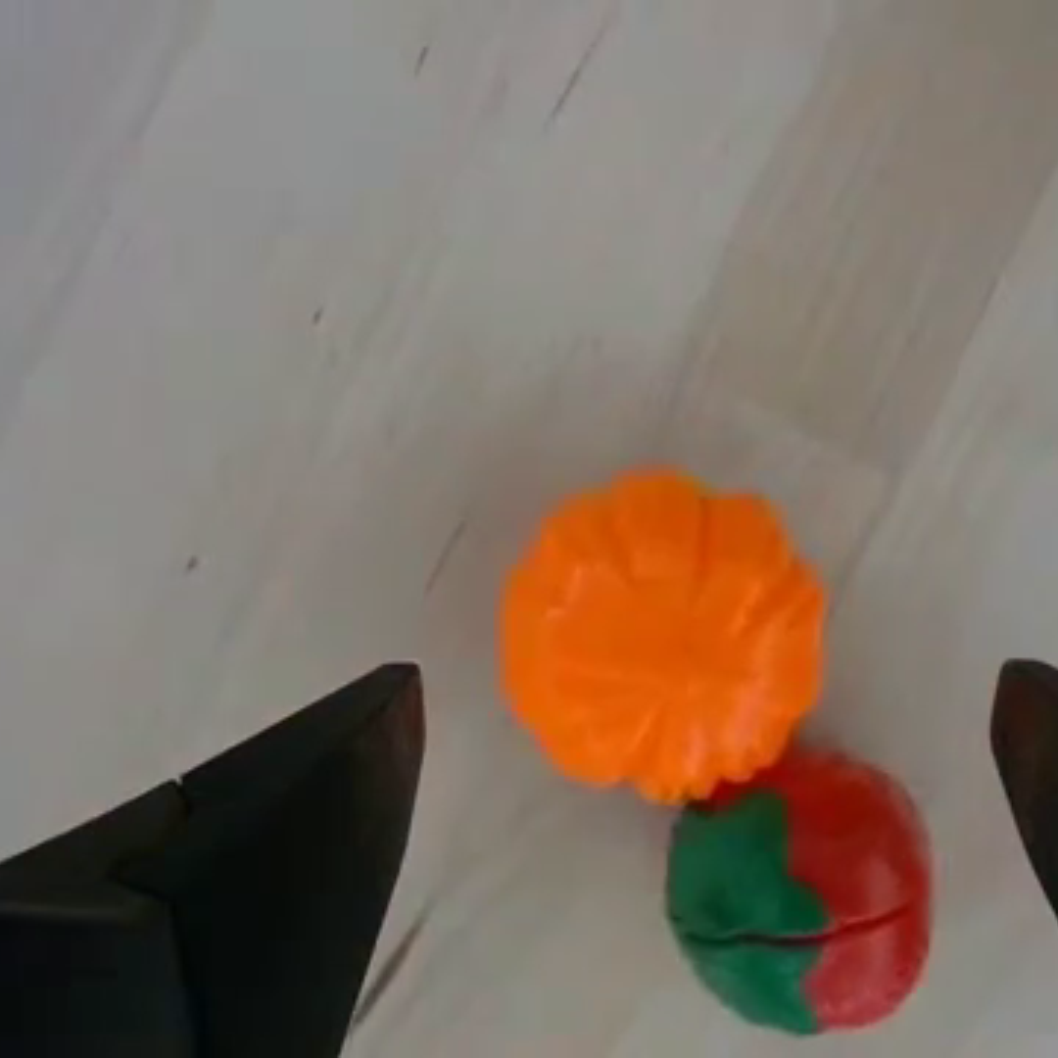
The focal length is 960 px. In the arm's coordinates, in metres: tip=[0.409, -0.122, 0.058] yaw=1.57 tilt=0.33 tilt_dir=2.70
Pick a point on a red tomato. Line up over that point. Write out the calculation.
Red tomato: pixel (794, 889)
Going straight down, the gripper lands at: (649, 670)
Gap right in the image ≈ 0.020 m
Gap up in the image ≈ -0.030 m
Image right, in the arm's axes = (cos(yaw), sin(yaw)) = (cos(1.57), sin(1.57)) = (0.001, 1.000)
Image up, in the arm's axes = (-sin(yaw), cos(yaw)) = (-1.000, 0.001)
Move = gap right × image right + gap up × image up = 0.020 × (0.001, 1.000) + (-0.030) × (-1.000, 0.001) = (0.030, 0.020) m
New position = tip + move = (0.409, -0.122) + (0.030, 0.020) = (0.439, -0.102) m
Distance to move = √(0.030² + 0.020²) = 0.036 m
Lined up already (within 0.02 m)? 0.036 ≥ 0.02, so no
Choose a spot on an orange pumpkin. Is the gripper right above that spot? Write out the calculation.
Orange pumpkin: pixel (662, 630)
Going straight down, the gripper lands at: (649, 670)
Gap right in the image ≈ 0.002 m
Gap up in the image ≈ 0.006 m
Image right, in the arm's axes = (cos(yaw), sin(yaw)) = (cos(1.57), sin(1.57)) = (0.001, 1.000)
Image up, in the arm's axes = (-sin(yaw), cos(yaw)) = (-1.000, 0.001)
Move = gap right × image right + gap up × image up = 0.002 × (0.001, 1.000) + 0.006 × (-1.000, 0.001) = (-0.006, 0.002) m
New position = tip + move = (0.409, -0.122) + (-0.006, 0.002) = (0.403, -0.120) m
Distance to move = √((-0.006)² + 0.002²) = 0.006 m
Lined up (within 0.02 m)? 0.006 < 0.02, so yes
